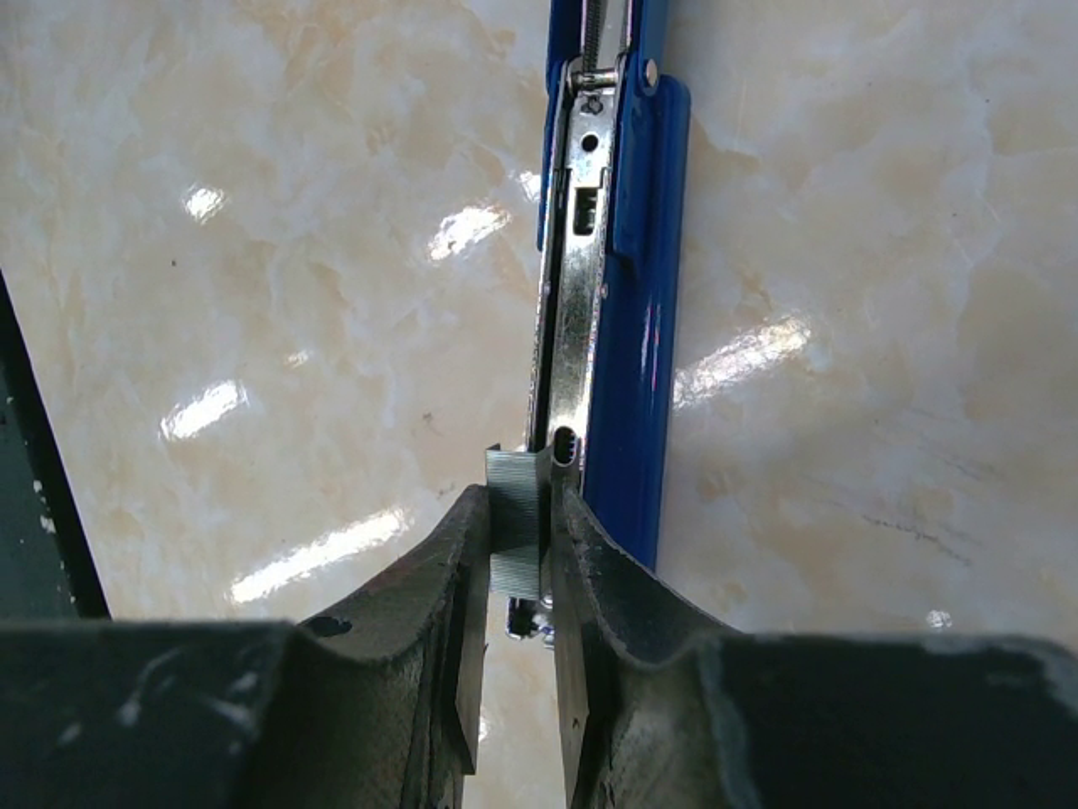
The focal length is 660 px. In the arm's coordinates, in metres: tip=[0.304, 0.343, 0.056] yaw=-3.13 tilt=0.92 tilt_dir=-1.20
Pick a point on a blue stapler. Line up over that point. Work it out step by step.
Blue stapler: at (615, 144)
Where the gripper would land: (522, 499)
Error right in the image ≈ 0.018 m
Error up in the image ≈ 0.080 m
Image right, in the arm's axes = (cos(yaw), sin(yaw)) = (cos(-3.13), sin(-3.13)) = (-1.000, -0.012)
Image up, in the arm's axes = (-sin(yaw), cos(yaw)) = (0.012, -1.000)
Move = error right * image right + error up * image up = 0.018 * (-1.000, -0.012) + 0.080 * (0.012, -1.000) = (-0.017, -0.080) m
Goal = tip + move = (0.304, 0.343) + (-0.017, -0.080) = (0.287, 0.263) m
Length of the move = sqrt((-0.017)^2 + (-0.080)^2) = 0.082 m
Lined up already (within 0.02 m)? 0.082 >= 0.02, so no
